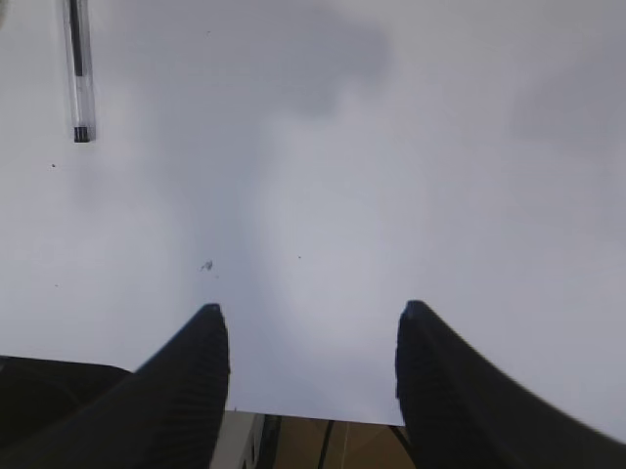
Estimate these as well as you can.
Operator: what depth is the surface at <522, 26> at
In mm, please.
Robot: The surface at <522, 26> lies at roughly 274 millimetres from the camera.
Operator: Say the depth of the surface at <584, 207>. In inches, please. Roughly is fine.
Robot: The surface at <584, 207> has a depth from the camera of 12 inches.
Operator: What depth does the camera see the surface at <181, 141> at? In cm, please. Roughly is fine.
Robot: Along the camera's viewing axis, the surface at <181, 141> is 28 centimetres out.
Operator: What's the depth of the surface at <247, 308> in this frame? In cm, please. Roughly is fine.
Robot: The estimated depth of the surface at <247, 308> from the camera is 31 centimetres.
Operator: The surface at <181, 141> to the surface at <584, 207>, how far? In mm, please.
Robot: The real-world distance between the surface at <181, 141> and the surface at <584, 207> is approximately 247 millimetres.
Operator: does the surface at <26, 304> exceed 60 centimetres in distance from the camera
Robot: no
